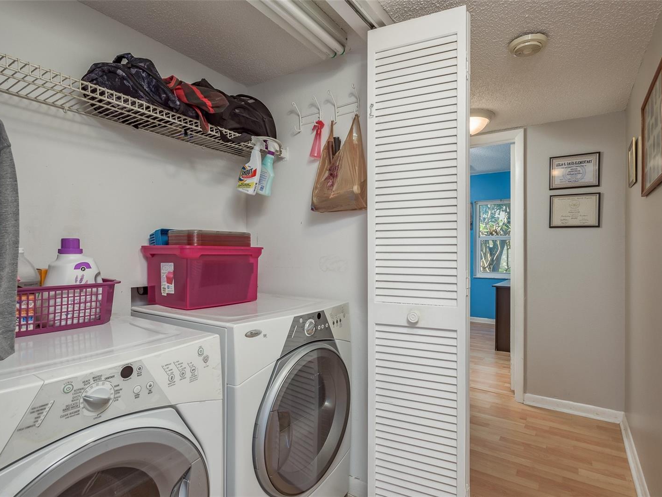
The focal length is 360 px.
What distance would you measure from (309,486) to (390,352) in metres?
0.62

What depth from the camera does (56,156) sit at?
141 cm

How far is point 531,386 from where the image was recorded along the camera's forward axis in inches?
108

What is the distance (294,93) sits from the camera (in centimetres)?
202

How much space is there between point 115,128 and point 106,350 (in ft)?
3.47

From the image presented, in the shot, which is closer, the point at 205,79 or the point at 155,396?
the point at 155,396

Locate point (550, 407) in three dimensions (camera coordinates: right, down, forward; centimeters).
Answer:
(163, 118, 266)

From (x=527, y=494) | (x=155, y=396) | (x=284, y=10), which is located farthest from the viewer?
(x=527, y=494)

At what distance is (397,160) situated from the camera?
1.49 meters

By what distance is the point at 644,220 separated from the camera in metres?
1.76

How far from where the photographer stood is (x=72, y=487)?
2.62ft

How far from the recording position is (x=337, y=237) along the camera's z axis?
1.85m

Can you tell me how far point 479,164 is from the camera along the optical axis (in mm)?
5051

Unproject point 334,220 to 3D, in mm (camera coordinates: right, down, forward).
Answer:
(18, -144, 1863)

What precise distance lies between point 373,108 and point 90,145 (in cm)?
118

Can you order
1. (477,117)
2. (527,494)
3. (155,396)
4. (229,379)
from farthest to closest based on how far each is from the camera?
1. (477,117)
2. (527,494)
3. (229,379)
4. (155,396)

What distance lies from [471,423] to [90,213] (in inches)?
98.9

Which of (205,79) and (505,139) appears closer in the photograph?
(205,79)

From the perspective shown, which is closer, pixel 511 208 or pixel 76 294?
pixel 76 294

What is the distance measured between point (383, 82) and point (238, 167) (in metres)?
1.01

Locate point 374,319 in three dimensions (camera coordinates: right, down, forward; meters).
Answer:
(0.19, 0.30, 1.54)

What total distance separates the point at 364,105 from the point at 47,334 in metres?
1.56

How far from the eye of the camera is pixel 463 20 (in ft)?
4.43
